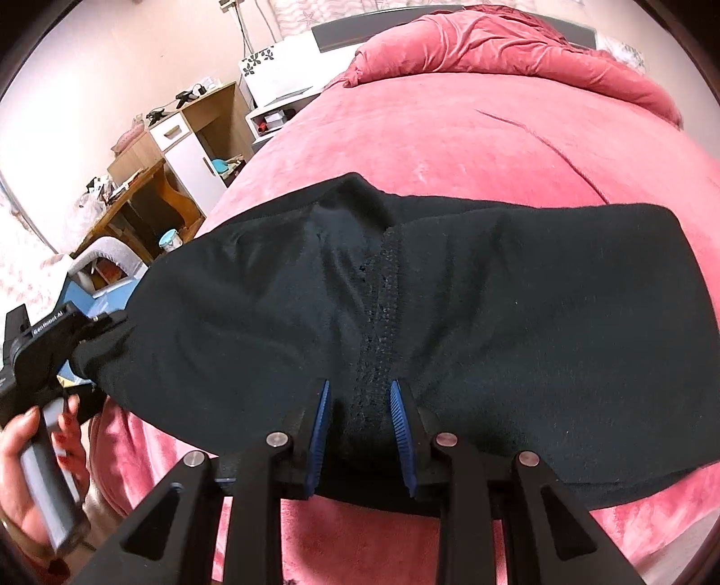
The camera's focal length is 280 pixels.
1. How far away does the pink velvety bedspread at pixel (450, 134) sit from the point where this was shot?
30.6 cm
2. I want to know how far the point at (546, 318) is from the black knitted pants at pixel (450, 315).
5.4 cm
